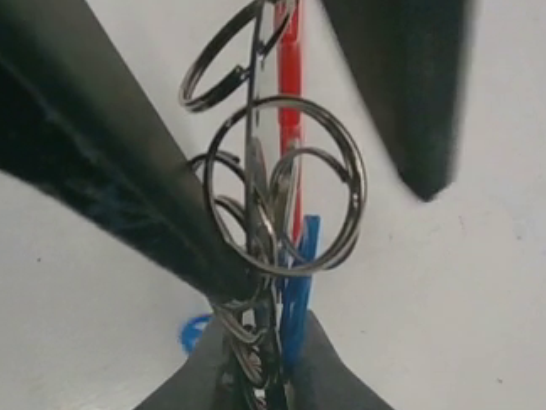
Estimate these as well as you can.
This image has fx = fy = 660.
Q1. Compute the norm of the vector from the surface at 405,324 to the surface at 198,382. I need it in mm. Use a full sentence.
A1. The segment joining the surface at 405,324 and the surface at 198,382 has a length of 242 mm.

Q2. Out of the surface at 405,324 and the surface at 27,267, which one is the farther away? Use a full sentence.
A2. In this photo, of the surface at 405,324 and the surface at 27,267, the more distant one is the surface at 405,324.

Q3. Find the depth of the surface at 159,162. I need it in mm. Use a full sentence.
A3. The surface at 159,162 lies at roughly 80 mm from the camera.

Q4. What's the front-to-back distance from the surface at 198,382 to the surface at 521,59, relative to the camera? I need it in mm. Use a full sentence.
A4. The range offset of the surface at 521,59 beyond the surface at 198,382 is 271 mm.

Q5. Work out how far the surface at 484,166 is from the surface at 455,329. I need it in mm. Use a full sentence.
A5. The actual distance between the surface at 484,166 and the surface at 455,329 is close to 88 mm.

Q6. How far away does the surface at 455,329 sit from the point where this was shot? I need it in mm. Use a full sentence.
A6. By my estimate, the surface at 455,329 is 334 mm from the camera.

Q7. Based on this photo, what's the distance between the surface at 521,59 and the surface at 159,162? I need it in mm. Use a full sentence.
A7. The Euclidean distance from the surface at 521,59 to the surface at 159,162 measures 334 mm.

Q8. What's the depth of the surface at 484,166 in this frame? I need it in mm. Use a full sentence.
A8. Relative to the camera, the surface at 484,166 sits at a depth of 352 mm.

